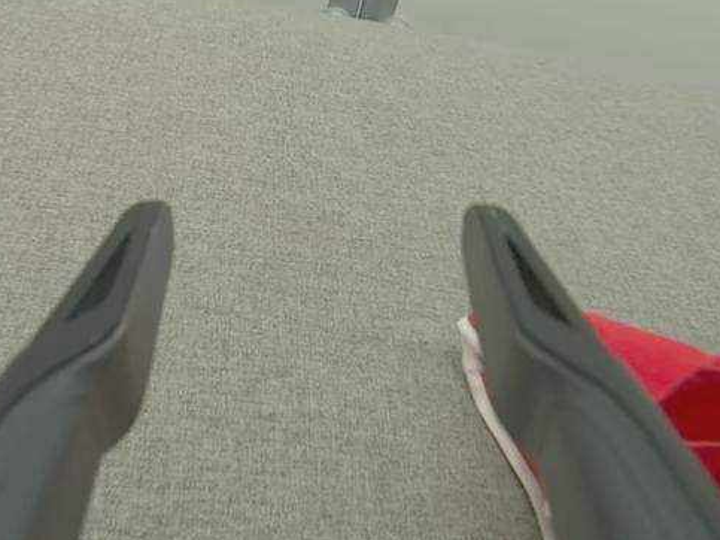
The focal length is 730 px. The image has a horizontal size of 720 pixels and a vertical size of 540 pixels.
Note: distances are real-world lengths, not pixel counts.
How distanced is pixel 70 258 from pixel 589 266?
0.650ft

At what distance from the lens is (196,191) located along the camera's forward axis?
0.27m

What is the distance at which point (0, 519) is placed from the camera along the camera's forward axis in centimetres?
6.3

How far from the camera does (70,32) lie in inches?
13.48

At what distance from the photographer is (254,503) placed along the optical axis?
0.659 ft

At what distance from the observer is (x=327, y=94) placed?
348 mm

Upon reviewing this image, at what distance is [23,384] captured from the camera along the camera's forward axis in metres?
0.07

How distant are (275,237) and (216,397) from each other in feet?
0.23

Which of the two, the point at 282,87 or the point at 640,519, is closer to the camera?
the point at 640,519

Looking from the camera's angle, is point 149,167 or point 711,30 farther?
point 711,30

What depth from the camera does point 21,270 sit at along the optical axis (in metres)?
0.23

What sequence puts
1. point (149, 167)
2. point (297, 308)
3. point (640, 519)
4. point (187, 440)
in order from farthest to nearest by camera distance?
1. point (149, 167)
2. point (297, 308)
3. point (187, 440)
4. point (640, 519)

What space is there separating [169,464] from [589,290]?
0.564ft

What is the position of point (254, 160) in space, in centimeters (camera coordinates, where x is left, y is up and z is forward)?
(4.4, 4.6, 29.6)

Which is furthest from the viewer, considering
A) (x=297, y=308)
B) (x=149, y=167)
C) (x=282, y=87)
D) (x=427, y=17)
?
(x=427, y=17)

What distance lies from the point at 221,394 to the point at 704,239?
230 mm

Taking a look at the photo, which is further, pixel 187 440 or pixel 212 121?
pixel 212 121

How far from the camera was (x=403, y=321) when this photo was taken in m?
0.26

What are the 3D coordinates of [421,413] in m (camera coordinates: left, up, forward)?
(-0.018, -0.044, 0.233)

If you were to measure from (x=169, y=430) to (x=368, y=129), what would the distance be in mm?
178

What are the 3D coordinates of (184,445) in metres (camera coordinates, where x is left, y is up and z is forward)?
(0.049, -0.049, 0.206)

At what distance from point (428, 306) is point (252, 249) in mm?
66

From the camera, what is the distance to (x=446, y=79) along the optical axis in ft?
1.30
